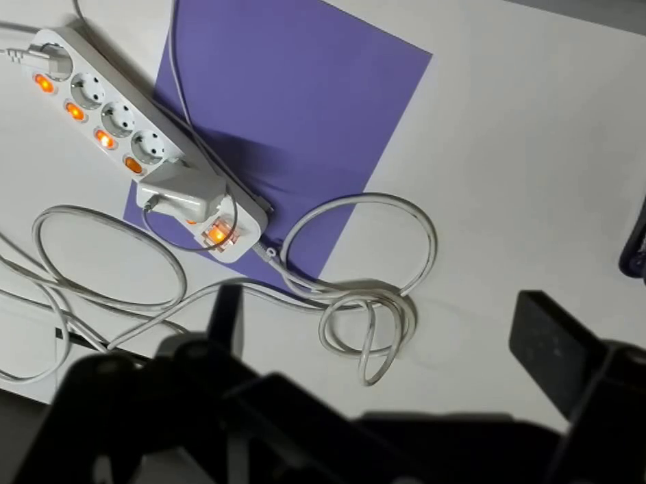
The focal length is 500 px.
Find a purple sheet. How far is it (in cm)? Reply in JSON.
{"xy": [298, 90], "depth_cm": 53.0}
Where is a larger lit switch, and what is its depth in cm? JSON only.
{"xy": [217, 235], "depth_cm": 58.3}
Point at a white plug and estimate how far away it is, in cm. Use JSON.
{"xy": [52, 62], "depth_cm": 51.2}
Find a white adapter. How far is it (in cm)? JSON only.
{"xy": [185, 192], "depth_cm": 49.0}
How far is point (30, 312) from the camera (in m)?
0.760
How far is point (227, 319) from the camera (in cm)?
13.3
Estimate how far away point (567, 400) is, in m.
0.132
